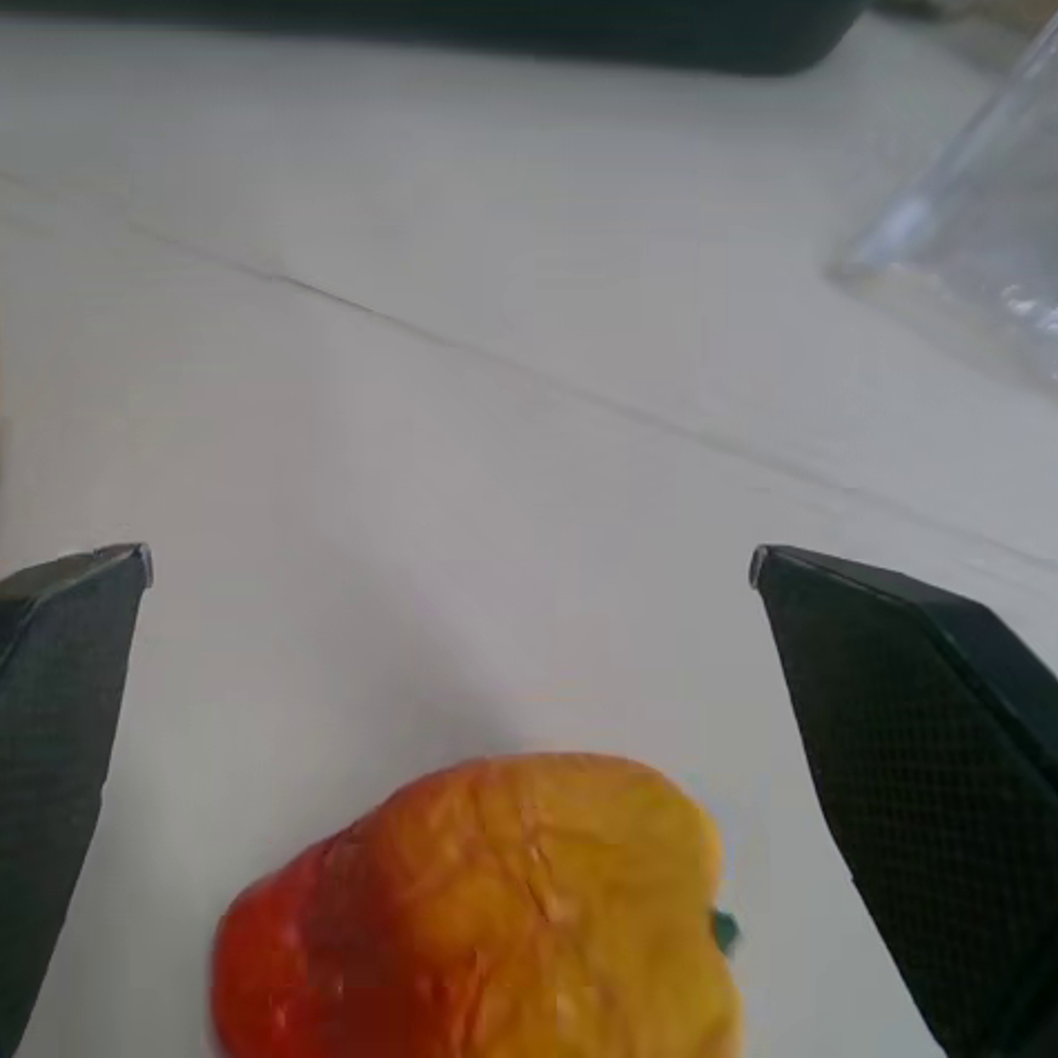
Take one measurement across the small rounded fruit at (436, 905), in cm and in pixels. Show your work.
Actual span ≈ 6.7 cm
Endpoints: (232, 905), (713, 905)
Span in pixels = 713 - 232 = 481 px
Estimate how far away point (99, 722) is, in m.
0.087
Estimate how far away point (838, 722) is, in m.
0.084
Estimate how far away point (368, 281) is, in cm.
23.7
